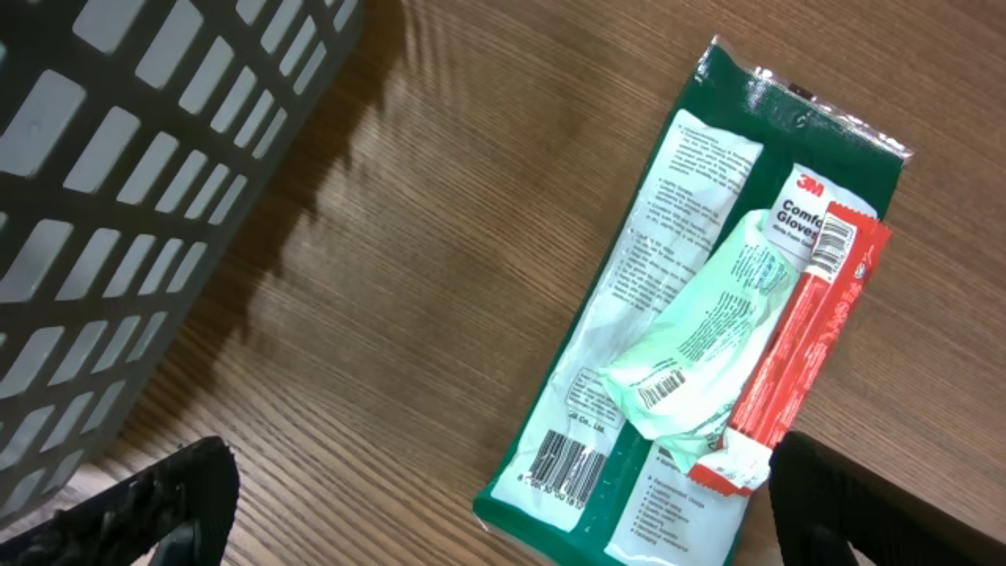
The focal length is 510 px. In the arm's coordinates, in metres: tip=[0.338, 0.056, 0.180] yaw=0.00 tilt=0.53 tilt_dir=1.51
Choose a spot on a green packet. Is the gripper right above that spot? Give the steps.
Green packet: pixel (588, 496)
Spot straight below the gripper: (491, 370)
Gap right in the picture: about 0.052 m
Gap up in the picture: about -0.064 m
Picture right, in the arm's axes = (cos(yaw), sin(yaw)) = (cos(0.00), sin(0.00)) = (1.000, 0.000)
Picture up, in the arm's axes = (-sin(yaw), cos(yaw)) = (0.000, 1.000)
Move = gap right * picture right + gap up * picture up = 0.052 * (1.000, 0.000) + (-0.064) * (0.000, 1.000) = (0.052, -0.064) m
Target = tip + move = (0.338, 0.056) + (0.052, -0.064) = (0.390, -0.008) m
Length of the move = sqrt(0.052^2 + (-0.064)^2) = 0.082 m
Lined up (within 0.02 m)? 0.082 >= 0.02, so no
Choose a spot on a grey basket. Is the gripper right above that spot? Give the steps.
Grey basket: pixel (162, 91)
Spot straight below the gripper: (491, 370)
Gap right in the picture: about -0.112 m
Gap up in the picture: about 0.103 m
Picture right, in the arm's axes = (cos(yaw), sin(yaw)) = (cos(0.00), sin(0.00)) = (1.000, 0.000)
Picture up, in the arm's axes = (-sin(yaw), cos(yaw)) = (0.000, 1.000)
Move = gap right * picture right + gap up * picture up = -0.112 * (1.000, 0.000) + 0.103 * (0.000, 1.000) = (-0.112, 0.103) m
Target = tip + move = (0.338, 0.056) + (-0.112, 0.103) = (0.226, 0.159) m
Length of the move = sqrt((-0.112)^2 + 0.103^2) = 0.152 m
Lined up (within 0.02 m)? 0.152 >= 0.02, so no
